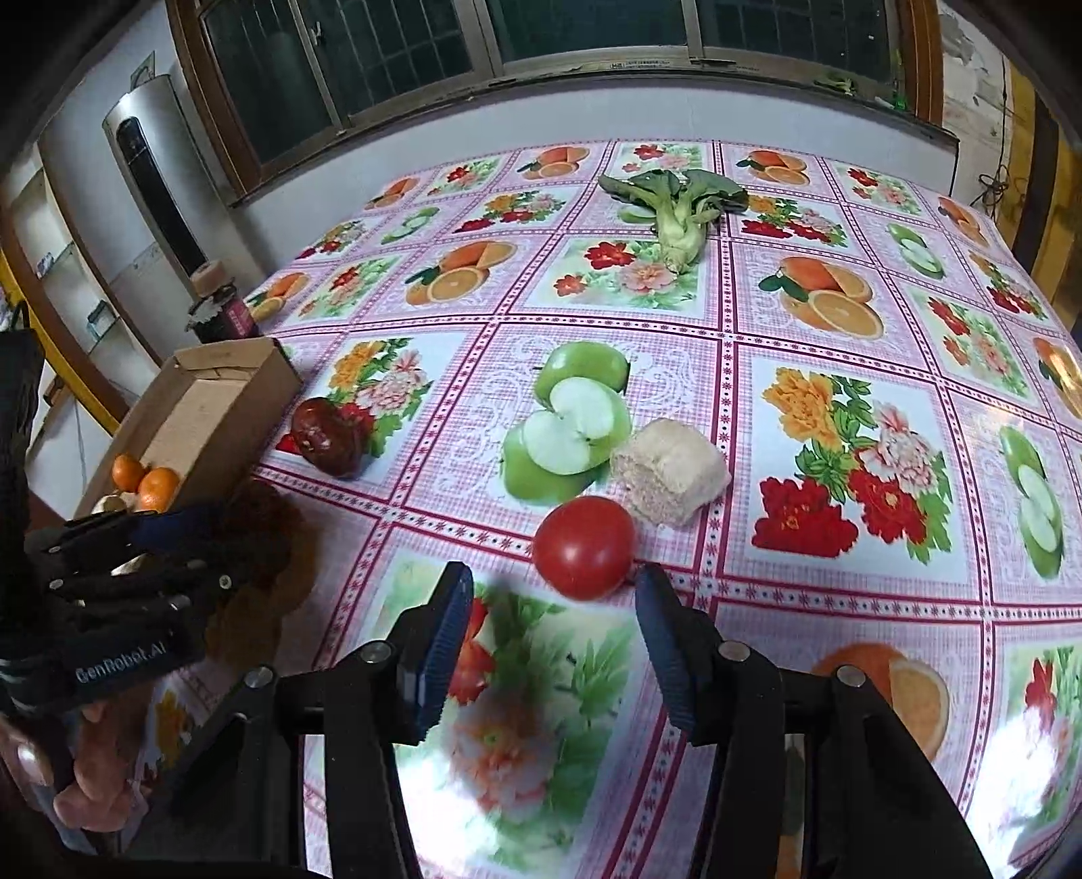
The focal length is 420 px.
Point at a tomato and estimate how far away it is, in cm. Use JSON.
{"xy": [583, 544], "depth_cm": 11.4}
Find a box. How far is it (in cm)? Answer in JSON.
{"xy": [204, 419], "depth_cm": 24.0}
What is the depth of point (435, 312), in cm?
24.2
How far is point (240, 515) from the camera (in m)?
0.153
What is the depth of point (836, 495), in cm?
12.8
